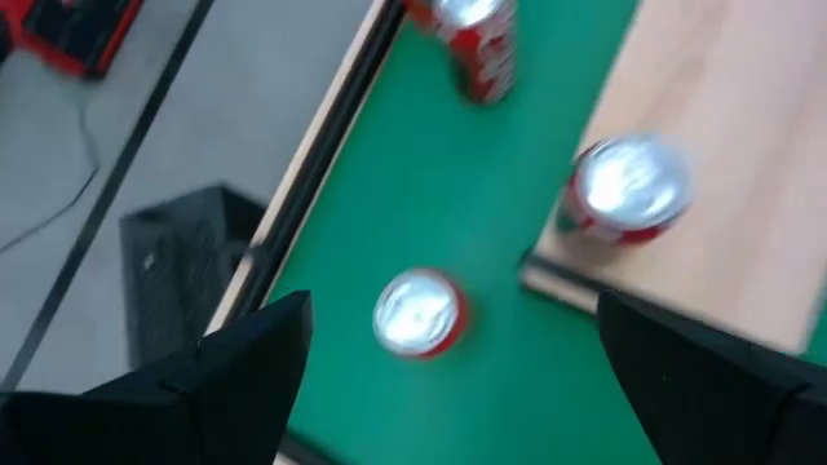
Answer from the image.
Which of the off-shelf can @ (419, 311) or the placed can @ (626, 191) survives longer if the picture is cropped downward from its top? The off-shelf can
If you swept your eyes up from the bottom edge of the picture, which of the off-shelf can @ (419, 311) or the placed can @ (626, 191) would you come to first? The off-shelf can
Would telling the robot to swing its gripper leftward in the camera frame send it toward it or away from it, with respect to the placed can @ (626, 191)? Away from it
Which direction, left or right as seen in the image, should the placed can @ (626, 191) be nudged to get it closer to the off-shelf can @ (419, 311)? Left
